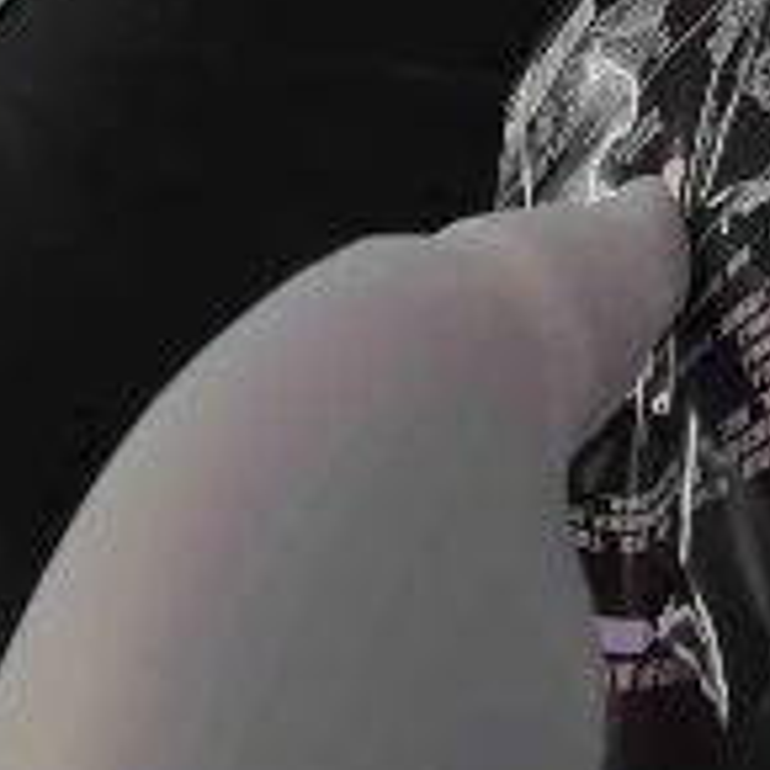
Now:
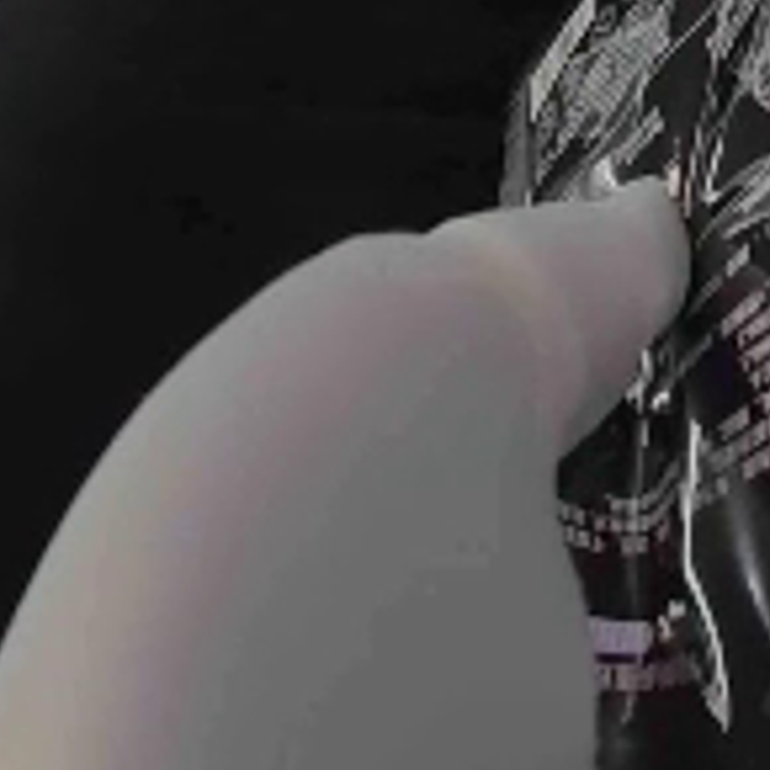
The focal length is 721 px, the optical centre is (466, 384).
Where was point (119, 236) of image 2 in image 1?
[186, 172]
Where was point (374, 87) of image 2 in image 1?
[445, 39]
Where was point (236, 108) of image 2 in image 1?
[306, 53]
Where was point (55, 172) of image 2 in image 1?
[124, 107]
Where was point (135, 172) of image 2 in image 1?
[204, 111]
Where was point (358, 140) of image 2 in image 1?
[427, 91]
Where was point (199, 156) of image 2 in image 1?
[268, 98]
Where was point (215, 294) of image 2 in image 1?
[279, 235]
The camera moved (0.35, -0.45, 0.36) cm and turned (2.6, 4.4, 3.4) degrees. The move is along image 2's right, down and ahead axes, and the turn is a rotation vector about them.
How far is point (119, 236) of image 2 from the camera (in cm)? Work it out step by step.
Match in image 1: (186, 172)
Lens distortion: too large to triangulate
Depth by eye ~ 80.1 cm
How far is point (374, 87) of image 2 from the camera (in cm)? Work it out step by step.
Match in image 1: (445, 39)
Lens distortion: too large to triangulate
Depth by eye ~ 82.9 cm
